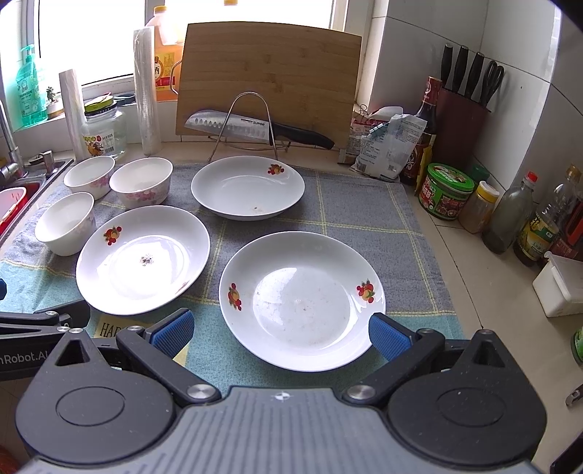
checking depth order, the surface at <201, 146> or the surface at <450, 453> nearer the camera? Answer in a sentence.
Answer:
Between the surface at <201, 146> and the surface at <450, 453>, the one closer to the camera is the surface at <450, 453>.
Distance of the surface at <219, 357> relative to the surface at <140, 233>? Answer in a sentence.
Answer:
distance from the surface at <140, 233> to the surface at <219, 357> is roughly 8.6 inches
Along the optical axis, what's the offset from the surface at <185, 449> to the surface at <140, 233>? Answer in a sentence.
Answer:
Along the optical axis, the surface at <140, 233> is offset behind the surface at <185, 449> by 12.5 inches.
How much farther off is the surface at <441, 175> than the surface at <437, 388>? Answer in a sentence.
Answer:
Relative to the surface at <437, 388>, the surface at <441, 175> is further back by 15.1 inches.
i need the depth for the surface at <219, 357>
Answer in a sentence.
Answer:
Looking through the camera, the surface at <219, 357> is about 10.1 inches away.
